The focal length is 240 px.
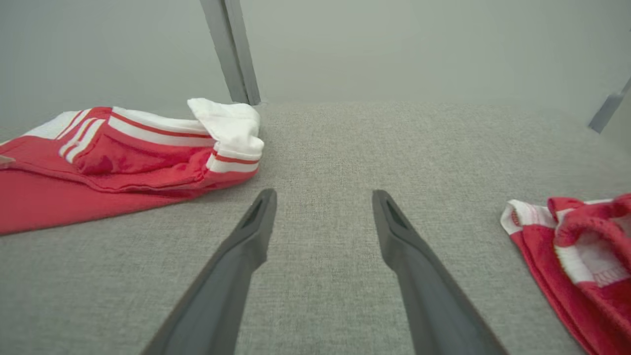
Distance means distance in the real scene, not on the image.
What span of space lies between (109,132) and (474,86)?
2.289ft

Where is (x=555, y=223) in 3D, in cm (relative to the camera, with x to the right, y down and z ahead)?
(15.9, 3.1, 15.4)

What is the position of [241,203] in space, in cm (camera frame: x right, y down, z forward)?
(-5.6, 2.1, 18.6)

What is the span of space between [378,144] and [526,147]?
14.2 cm

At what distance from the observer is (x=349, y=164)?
0.700ft

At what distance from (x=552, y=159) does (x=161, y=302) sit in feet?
1.06

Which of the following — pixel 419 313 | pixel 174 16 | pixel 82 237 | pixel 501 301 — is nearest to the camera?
pixel 419 313

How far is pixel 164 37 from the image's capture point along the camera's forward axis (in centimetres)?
52.5

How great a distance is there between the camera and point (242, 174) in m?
0.18

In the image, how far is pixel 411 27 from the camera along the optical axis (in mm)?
502

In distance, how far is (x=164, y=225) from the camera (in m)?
0.18

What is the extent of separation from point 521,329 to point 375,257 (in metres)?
0.08

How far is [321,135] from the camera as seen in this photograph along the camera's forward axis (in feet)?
0.83

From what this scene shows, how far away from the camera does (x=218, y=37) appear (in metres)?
0.53

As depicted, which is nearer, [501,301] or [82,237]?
[501,301]

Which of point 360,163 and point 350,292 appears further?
point 360,163

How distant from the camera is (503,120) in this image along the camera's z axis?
269 millimetres

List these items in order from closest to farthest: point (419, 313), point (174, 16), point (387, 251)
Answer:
point (419, 313) → point (387, 251) → point (174, 16)

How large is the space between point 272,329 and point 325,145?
161 mm

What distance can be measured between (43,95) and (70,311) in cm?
80.7

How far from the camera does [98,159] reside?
185 mm

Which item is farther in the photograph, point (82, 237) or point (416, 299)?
point (82, 237)

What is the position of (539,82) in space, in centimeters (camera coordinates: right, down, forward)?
(54.5, -22.6, 56.7)
